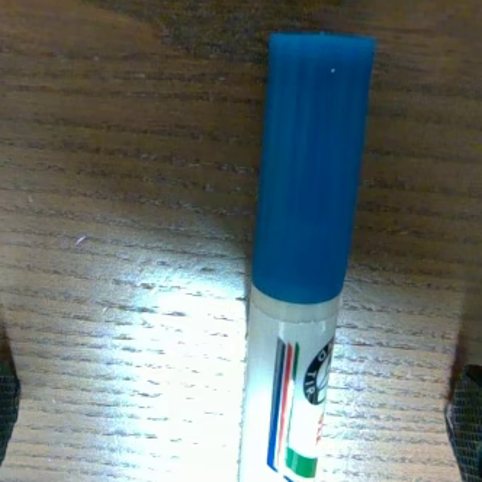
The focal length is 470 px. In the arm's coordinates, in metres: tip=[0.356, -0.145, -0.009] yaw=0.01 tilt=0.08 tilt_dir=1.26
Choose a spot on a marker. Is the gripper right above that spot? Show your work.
Marker: at (318, 61)
Going straight down, the gripper lands at: (224, 383)
Offset right in the image ≈ 0.012 m
Offset up in the image ≈ 0.064 m
Image right, in the arm's axes = (cos(yaw), sin(yaw)) = (cos(0.01), sin(0.01)) = (1.000, 0.010)
Image up, in the arm's axes = (-sin(yaw), cos(yaw)) = (-0.010, 1.000)
Move = offset right × image right + offset up × image up = 0.012 × (1.000, 0.010) + 0.064 × (-0.010, 1.000) = (0.011, 0.064) m
New position = tip + move = (0.356, -0.145) + (0.011, 0.064) = (0.367, -0.081) m
Distance to move = √(0.011² + 0.064²) = 0.065 m
Lined up (within 0.02 m)? 0.065 ≥ 0.02, so no
